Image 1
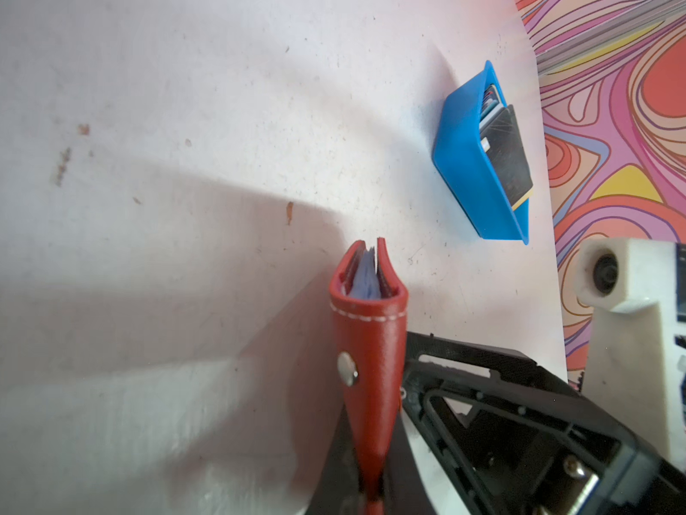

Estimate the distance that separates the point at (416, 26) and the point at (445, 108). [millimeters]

~62 mm

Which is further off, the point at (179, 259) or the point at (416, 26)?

The point at (416, 26)

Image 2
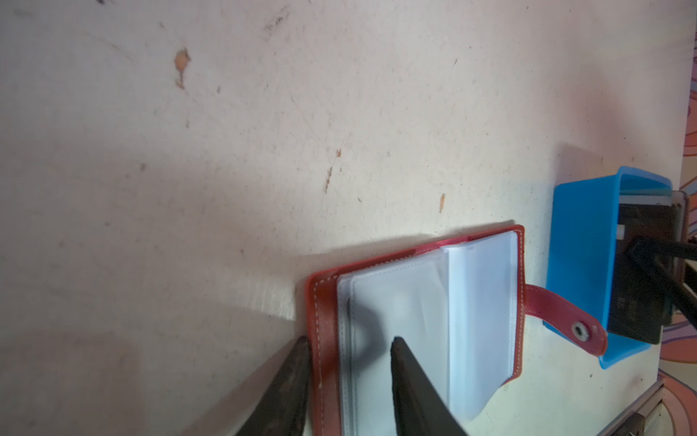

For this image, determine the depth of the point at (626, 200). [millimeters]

~178 mm

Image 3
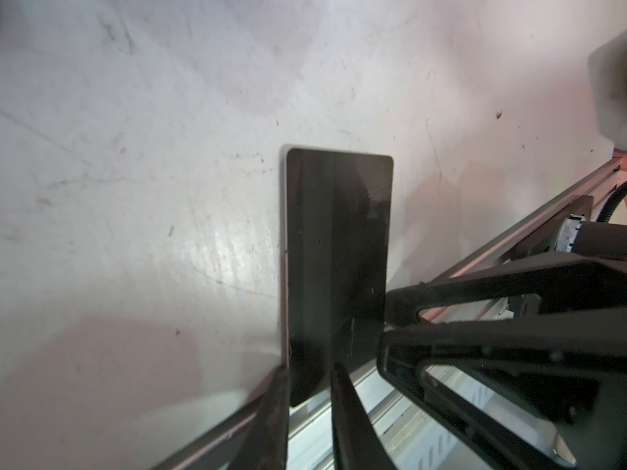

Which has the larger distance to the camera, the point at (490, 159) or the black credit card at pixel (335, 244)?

The point at (490, 159)

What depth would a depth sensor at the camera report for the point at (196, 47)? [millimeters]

~63 mm

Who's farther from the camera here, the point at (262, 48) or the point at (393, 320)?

The point at (393, 320)

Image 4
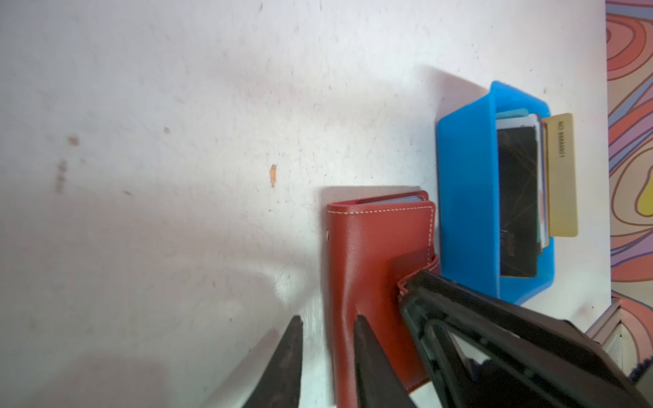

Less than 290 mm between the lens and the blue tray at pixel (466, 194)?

Yes

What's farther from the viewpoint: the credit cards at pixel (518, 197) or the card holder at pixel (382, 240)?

The credit cards

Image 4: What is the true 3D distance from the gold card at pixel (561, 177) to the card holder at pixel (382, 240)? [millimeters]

~159 mm

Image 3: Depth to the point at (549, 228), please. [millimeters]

~233 mm

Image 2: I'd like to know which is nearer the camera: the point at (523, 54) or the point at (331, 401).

The point at (331, 401)

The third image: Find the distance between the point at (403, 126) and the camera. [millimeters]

~111 mm

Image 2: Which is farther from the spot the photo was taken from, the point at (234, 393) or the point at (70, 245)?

The point at (234, 393)

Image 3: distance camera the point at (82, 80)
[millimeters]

~52 mm

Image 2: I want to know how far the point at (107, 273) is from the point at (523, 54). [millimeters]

~236 mm

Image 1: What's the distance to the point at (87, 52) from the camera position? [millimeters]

~85 mm

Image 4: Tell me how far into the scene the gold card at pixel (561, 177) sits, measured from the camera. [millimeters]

~170 mm

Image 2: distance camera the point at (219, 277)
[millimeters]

~81 mm

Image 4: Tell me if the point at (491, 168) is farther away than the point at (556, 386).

Yes

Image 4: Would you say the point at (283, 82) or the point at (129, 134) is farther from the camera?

The point at (283, 82)

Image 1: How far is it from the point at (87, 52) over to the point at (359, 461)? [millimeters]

~124 mm

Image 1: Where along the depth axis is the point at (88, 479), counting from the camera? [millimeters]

~80 mm

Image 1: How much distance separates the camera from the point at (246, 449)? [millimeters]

~107 mm

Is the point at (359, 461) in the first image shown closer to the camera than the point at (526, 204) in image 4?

Yes

